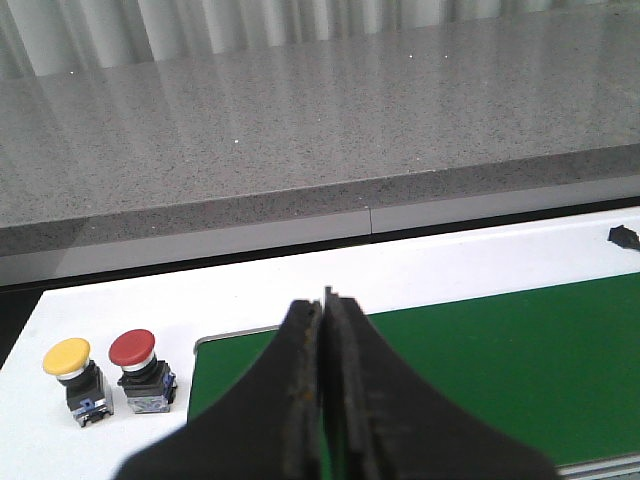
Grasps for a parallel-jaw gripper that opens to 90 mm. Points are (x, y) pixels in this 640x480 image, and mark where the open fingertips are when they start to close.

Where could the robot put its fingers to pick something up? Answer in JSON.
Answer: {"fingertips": [[108, 385], [174, 350]]}

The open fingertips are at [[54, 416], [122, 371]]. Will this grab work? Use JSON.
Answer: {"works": false, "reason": "slips"}

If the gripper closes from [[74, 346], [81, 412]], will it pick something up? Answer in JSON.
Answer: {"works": true}

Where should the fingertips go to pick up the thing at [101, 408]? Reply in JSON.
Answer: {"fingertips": [[44, 397], [111, 356]]}

